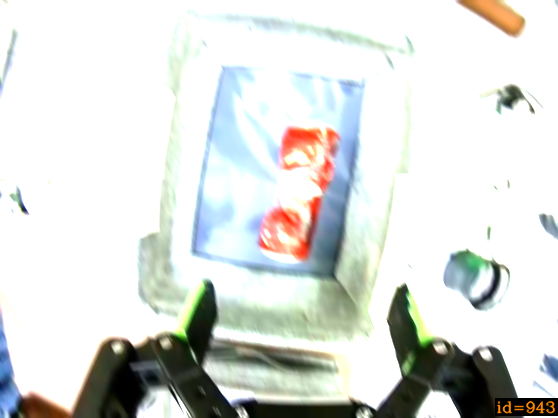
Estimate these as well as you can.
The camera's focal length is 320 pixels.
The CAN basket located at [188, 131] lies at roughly 309 millimeters from the camera.
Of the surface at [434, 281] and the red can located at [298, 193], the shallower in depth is the red can located at [298, 193].
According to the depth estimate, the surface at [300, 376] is 300 millimeters from the camera.
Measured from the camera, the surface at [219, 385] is 261 millimeters away.
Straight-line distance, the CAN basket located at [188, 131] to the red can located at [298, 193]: 130 millimeters.
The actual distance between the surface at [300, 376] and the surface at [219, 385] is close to 88 millimeters.
